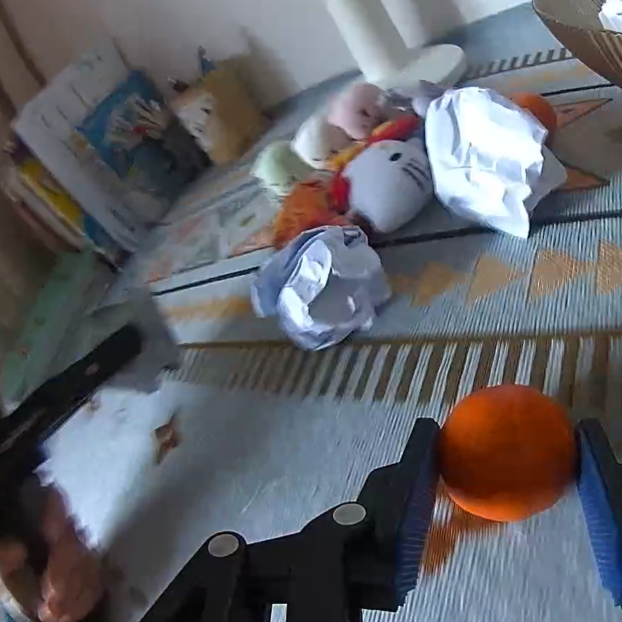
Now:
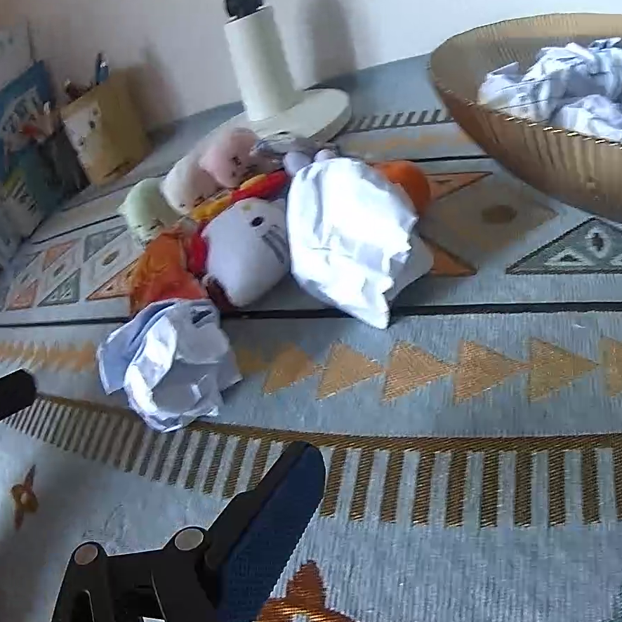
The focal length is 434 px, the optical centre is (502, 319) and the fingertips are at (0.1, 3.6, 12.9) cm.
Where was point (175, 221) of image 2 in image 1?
[310, 174]
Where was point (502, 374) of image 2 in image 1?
out of view
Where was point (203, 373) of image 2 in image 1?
[357, 287]
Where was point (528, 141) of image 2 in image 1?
out of view
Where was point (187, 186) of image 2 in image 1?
[319, 141]
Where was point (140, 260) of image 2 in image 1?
[279, 213]
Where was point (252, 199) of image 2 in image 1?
[386, 141]
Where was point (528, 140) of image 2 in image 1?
out of view
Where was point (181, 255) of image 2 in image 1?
[322, 199]
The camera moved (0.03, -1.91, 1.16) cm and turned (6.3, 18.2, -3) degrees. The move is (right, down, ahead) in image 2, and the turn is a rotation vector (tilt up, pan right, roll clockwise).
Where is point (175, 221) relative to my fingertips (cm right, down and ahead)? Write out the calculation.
Same point in image 1: (310, 174)
Lens distortion: too large to triangulate
Depth: about 21.7 cm
Right of the camera: about -21.2 cm
Down from the camera: about -6.4 cm
Offset = (right, down, depth) - fingertips = (-21.2, -6.4, 21.7) - (0.1, 3.6, 12.9) = (-21.3, -10.0, 8.8) cm
Would the fingertips close on that exact spot? no
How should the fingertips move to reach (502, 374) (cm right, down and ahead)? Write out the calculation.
Same point in image 1: out of view, so can't triangulate
Depth: about 15.4 cm
Right of the camera = (x - centre x) * depth / focal length = (502 - 502) * 15.4 / 434 = 0.0 cm
Down from the camera = (y - centre y) * depth / focal length = (374 - 319) * 15.4 / 434 = 2.0 cm
Offset = (right, down, depth) - fingertips = (0.0, 2.0, 15.4) - (0.1, 3.6, 12.9) = (-0.1, -1.6, 2.5) cm
Would the fingertips close on that exact spot? no
